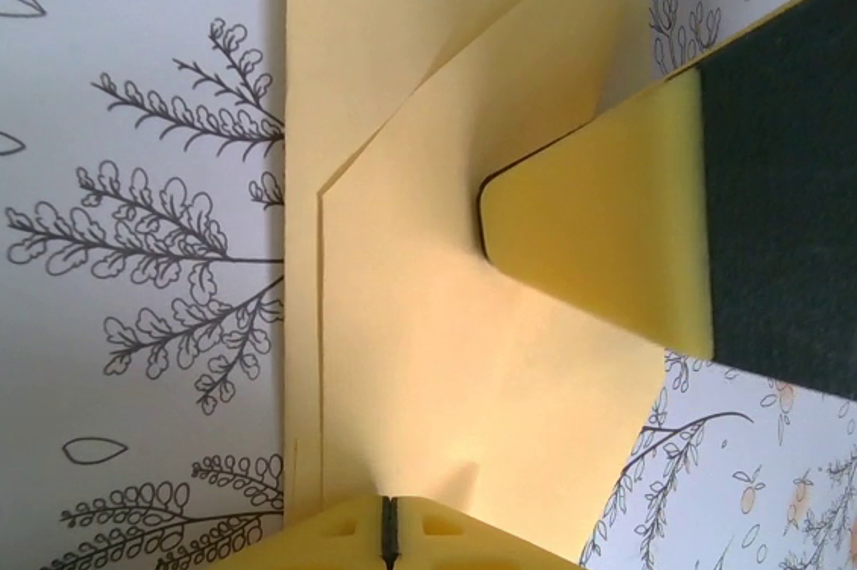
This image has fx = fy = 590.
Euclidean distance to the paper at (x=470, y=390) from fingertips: 3 cm.
